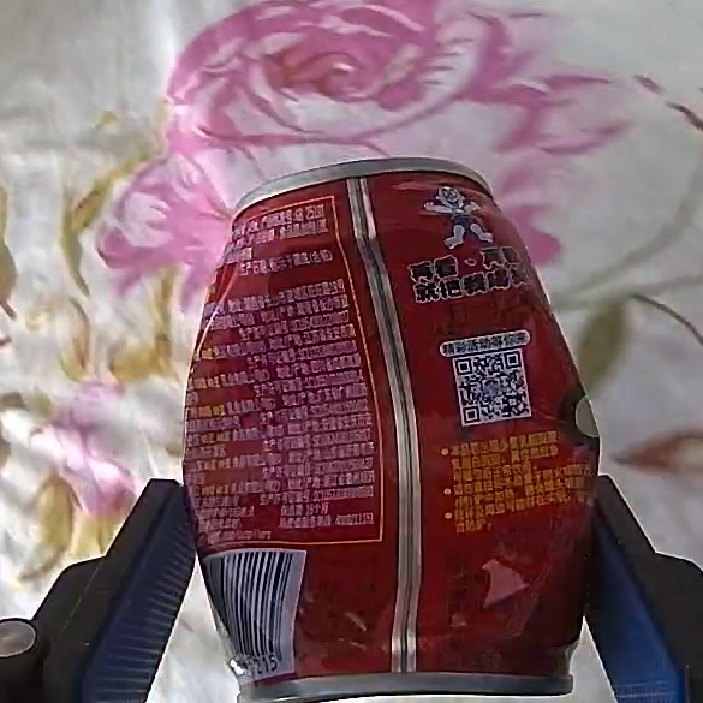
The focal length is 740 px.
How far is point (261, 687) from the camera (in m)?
0.095
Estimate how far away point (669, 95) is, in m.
0.197
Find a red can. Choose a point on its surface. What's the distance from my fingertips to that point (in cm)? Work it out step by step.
Where the fingertips would meet: at (388, 507), depth ≈ 12.9 cm
Red can: at (391, 445), depth ≈ 9.9 cm
Forward = object depth − fingertip depth = 9.9 − 12.9 = -3.0 cm
Right of the fingertips ≈ 0.0 cm
Down from the fingertips ≈ -1.7 cm
Straight-line distance = √(forward² + right² + down²) = √((-3.0)² + 0.0² + (-1.7)²) = 3.4 cm
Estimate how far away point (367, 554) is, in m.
0.094
